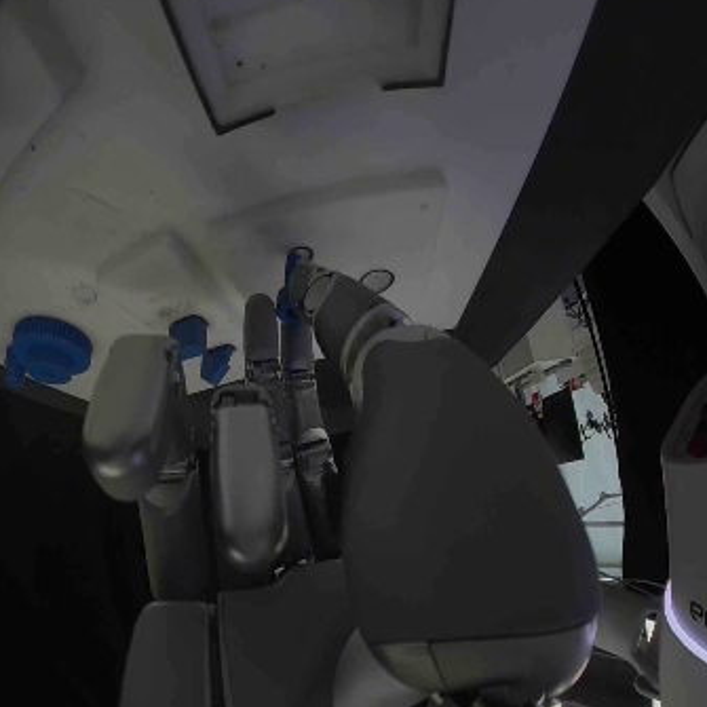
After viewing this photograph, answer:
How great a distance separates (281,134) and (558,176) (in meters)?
0.143

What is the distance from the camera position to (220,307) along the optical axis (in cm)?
16.0

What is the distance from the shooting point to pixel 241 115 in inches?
2.64

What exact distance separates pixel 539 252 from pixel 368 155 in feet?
0.511

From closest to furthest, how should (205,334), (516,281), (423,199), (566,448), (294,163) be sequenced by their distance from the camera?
(294,163), (423,199), (205,334), (516,281), (566,448)

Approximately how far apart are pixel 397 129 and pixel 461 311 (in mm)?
171

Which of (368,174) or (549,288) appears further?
(549,288)

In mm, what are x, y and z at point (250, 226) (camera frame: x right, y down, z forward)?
(-46, -46, 118)

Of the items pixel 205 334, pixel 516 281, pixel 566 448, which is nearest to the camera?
pixel 205 334

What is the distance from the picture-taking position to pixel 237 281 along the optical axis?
146mm

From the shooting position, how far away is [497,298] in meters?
0.238

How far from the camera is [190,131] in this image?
0.263 feet

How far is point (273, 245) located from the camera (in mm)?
131

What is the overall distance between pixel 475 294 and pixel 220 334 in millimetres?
200

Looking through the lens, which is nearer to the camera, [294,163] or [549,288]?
[294,163]

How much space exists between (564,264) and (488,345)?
0.485 ft

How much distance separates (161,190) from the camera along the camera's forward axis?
0.094 m

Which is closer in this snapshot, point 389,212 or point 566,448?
point 389,212

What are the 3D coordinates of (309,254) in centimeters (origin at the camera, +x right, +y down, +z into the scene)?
(-2.2, -4.0, 13.9)

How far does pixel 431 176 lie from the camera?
0.120 metres

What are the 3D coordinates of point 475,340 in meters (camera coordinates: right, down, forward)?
(0.146, -0.014, 0.321)

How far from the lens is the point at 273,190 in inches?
4.38

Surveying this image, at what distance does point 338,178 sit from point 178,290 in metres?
0.099
